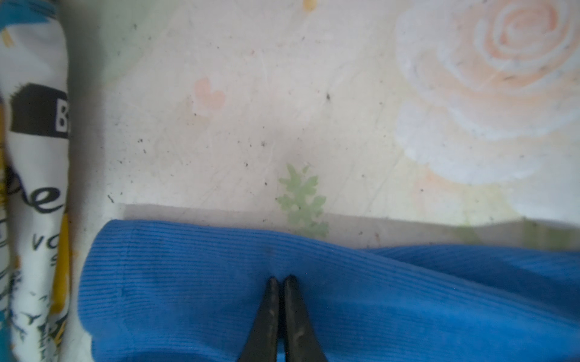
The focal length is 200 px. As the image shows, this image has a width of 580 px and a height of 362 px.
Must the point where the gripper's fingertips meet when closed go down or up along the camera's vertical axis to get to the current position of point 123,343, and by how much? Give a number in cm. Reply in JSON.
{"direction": "down", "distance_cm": 2.4}

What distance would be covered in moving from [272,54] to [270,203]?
6.4 cm

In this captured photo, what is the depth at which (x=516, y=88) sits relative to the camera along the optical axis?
3.25 inches

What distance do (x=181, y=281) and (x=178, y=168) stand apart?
0.049 m

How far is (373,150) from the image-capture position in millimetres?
90

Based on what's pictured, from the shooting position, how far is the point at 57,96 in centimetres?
8.7

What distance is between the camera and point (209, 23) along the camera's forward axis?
95 millimetres

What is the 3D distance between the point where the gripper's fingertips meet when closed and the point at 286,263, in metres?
0.018

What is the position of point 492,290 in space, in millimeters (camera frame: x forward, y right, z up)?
(76, 78, -41)

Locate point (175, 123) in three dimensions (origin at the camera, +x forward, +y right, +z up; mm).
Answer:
(100, -52, 24)

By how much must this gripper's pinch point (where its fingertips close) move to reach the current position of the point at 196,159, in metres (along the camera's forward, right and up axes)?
(0.006, -0.042, 0.058)

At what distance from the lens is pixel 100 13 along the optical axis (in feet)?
0.330

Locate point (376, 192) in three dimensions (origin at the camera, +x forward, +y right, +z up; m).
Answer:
(0.091, 0.042, -0.007)

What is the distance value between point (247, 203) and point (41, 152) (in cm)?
8.7

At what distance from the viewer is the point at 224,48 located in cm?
9.5

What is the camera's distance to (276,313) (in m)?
0.072

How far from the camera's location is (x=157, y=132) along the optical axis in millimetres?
101

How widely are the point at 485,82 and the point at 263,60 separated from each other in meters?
0.094

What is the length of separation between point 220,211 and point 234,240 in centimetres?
1.8

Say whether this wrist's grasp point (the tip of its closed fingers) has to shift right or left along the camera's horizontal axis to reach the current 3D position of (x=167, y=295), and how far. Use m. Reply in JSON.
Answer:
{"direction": "left", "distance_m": 0.050}

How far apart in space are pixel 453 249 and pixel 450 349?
0.120 ft

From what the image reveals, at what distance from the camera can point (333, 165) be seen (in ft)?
0.304
